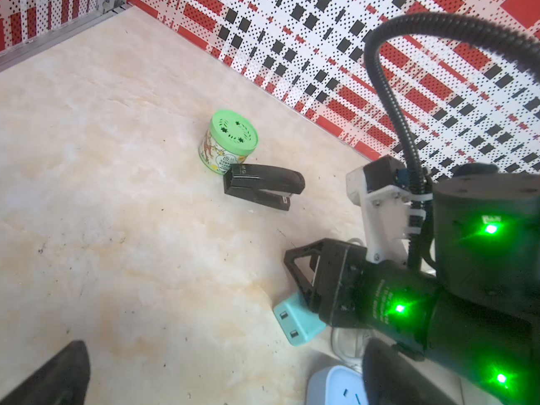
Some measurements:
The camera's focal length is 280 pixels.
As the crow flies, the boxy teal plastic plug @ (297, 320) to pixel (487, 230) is 17.7 cm.
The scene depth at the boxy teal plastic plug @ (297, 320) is 28.9 cm.
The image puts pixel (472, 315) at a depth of 19.6 cm.
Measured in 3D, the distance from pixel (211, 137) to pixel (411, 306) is 25.7 cm.
